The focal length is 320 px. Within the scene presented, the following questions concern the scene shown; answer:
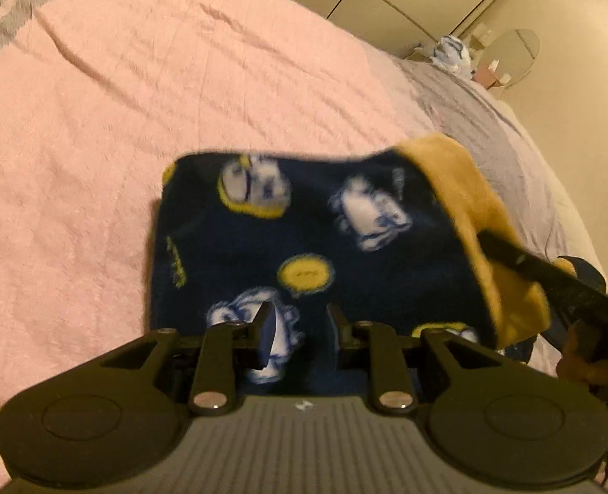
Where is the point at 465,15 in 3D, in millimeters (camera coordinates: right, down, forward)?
(1208, -1702, 1650)

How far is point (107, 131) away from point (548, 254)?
4.386 feet

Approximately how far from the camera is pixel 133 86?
0.331 metres

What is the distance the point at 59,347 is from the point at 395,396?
0.210 m

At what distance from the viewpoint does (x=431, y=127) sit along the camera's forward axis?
90.6 cm

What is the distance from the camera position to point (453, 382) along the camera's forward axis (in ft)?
0.208

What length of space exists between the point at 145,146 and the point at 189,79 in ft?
0.573

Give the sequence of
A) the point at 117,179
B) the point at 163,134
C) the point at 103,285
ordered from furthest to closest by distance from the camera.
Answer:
the point at 163,134
the point at 117,179
the point at 103,285

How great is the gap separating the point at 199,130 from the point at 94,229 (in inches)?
7.87

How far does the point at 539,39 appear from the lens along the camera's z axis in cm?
124.0

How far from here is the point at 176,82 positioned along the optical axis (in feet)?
1.256

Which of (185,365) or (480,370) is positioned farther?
(185,365)

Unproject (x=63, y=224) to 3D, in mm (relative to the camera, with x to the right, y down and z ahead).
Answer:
(-196, -16, 203)

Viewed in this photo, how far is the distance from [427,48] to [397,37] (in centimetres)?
33.4

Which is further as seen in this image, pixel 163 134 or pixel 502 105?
pixel 502 105

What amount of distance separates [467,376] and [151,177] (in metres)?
0.304

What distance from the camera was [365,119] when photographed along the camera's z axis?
2.141 ft

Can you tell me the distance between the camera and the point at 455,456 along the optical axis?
42 millimetres

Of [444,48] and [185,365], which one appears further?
[444,48]

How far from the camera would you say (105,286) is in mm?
203

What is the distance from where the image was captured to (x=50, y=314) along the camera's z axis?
6.47 inches

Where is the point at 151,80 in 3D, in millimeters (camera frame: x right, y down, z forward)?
(-212, -227, 356)

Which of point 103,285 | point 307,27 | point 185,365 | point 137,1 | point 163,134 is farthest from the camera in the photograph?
point 307,27
